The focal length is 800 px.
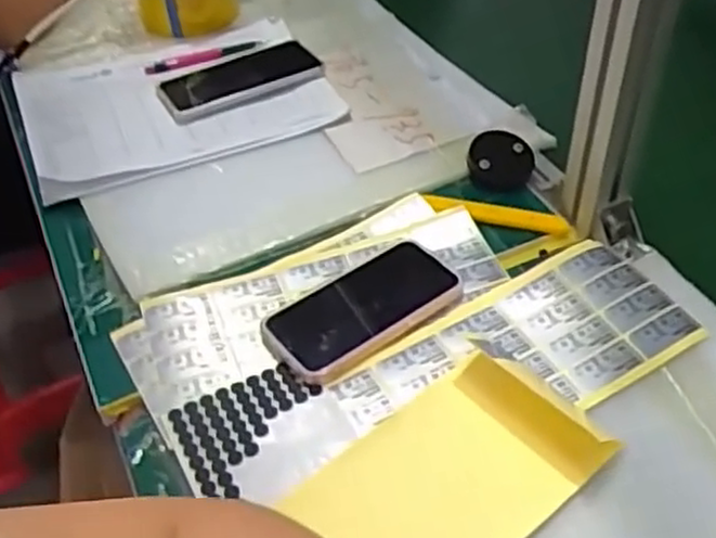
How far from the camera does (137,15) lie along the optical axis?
0.948 meters

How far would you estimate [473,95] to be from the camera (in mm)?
790

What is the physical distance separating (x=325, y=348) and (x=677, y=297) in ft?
0.878

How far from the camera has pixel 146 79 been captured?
860 millimetres

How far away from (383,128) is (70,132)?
0.996 ft

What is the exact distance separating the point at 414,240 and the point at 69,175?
0.327 m

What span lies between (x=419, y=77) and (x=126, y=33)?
0.366m

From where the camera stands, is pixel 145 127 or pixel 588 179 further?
pixel 145 127

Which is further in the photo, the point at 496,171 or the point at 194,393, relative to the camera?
the point at 496,171

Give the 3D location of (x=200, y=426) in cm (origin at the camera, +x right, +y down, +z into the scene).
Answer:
(-10.6, 10.7, 55.1)

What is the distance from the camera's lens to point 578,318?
0.590 metres

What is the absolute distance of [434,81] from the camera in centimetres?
81.8

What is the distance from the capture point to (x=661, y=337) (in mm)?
574

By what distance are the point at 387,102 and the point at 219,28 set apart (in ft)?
0.837

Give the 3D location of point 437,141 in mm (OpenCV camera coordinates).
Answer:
(74, -119, 750)

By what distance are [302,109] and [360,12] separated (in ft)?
0.672

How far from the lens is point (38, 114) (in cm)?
81.3

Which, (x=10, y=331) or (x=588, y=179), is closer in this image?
(x=588, y=179)

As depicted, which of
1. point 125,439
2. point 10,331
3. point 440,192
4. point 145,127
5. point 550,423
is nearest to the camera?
point 550,423

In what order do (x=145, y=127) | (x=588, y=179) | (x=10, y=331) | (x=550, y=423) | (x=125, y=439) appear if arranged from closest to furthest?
(x=550, y=423)
(x=125, y=439)
(x=588, y=179)
(x=145, y=127)
(x=10, y=331)

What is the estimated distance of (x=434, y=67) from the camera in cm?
87.4

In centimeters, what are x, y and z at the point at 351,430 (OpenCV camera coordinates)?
(-0.4, 10.9, 54.5)

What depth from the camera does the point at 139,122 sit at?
2.648ft
